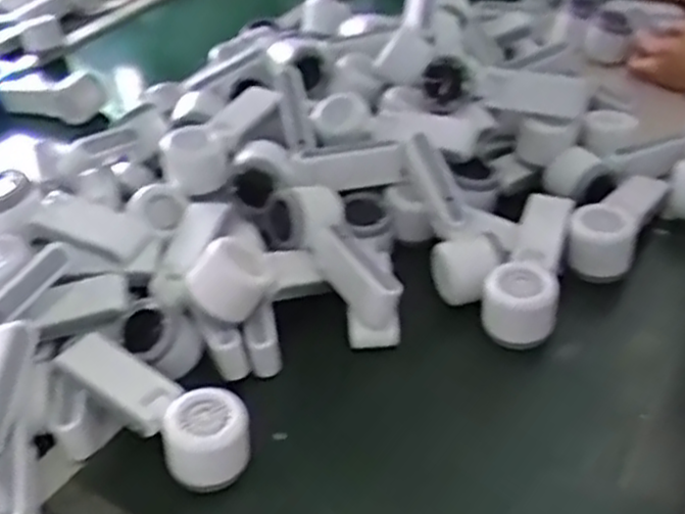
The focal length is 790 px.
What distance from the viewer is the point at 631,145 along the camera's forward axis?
31.51 inches

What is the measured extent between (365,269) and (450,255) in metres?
0.082

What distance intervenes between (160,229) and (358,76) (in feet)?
0.977

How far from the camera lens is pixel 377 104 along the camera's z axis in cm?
84.3

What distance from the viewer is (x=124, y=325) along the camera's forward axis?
649 millimetres

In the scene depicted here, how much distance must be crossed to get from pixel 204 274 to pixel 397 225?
0.710 ft

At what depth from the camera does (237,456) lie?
22.30 inches

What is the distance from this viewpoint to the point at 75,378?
60.8 cm

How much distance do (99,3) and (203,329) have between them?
0.998 metres

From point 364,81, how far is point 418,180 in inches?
7.50

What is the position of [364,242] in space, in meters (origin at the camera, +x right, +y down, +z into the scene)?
(0.020, -0.013, 0.703)

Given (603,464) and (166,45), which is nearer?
(603,464)

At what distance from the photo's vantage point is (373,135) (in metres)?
0.804

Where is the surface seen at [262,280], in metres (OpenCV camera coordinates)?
(-0.065, 0.019, 0.640)

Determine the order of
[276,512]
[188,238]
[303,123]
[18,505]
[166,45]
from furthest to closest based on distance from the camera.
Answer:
[166,45] → [303,123] → [188,238] → [276,512] → [18,505]

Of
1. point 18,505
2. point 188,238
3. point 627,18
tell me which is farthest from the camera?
point 627,18

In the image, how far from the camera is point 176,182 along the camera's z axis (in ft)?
2.399

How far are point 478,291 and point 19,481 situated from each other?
0.398 m

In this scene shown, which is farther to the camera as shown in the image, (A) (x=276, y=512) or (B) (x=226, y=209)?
(B) (x=226, y=209)

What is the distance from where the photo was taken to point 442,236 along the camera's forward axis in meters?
0.728

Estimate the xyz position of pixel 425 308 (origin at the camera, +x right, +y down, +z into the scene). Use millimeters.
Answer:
(73, 45, 698)

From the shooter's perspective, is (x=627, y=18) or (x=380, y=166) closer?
(x=380, y=166)

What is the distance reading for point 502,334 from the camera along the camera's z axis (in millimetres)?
663
